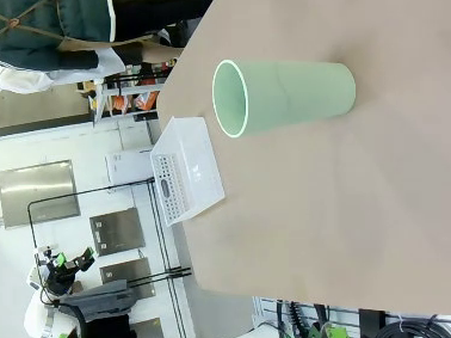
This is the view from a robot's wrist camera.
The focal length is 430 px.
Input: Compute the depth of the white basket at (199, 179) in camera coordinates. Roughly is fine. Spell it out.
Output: One hundred two centimetres
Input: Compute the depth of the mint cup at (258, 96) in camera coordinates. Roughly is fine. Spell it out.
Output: Forty-three centimetres
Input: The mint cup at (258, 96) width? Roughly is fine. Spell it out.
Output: Seven centimetres
